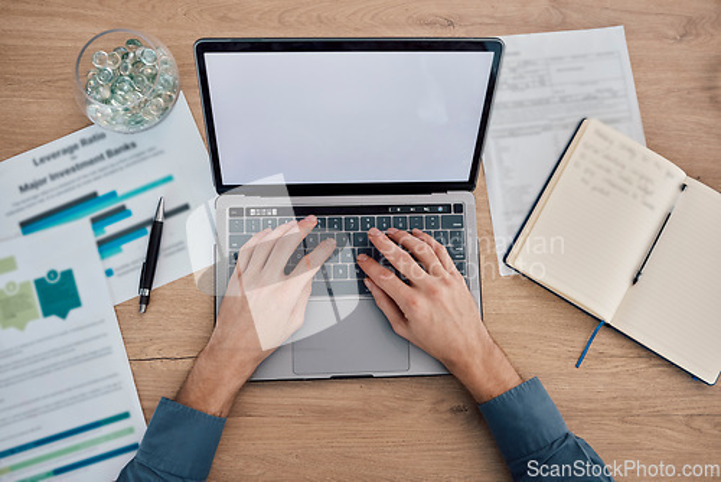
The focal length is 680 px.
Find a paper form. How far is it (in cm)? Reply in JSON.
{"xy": [550, 113], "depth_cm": 81.4}
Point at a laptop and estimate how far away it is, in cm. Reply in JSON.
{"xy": [348, 172], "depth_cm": 73.6}
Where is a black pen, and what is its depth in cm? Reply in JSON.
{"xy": [152, 257], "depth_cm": 74.6}
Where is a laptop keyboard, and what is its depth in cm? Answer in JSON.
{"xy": [349, 235], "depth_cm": 75.7}
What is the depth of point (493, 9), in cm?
81.9
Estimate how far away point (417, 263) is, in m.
0.749
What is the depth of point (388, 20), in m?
0.813
